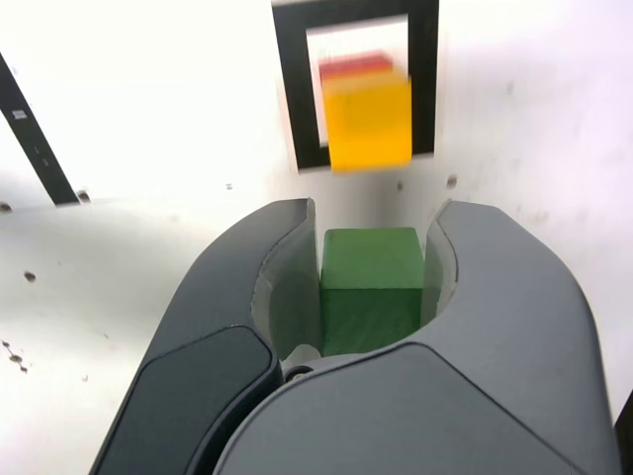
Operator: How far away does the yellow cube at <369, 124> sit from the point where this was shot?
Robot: Looks like 181 mm.
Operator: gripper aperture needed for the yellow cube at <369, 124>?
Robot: About 39 mm.
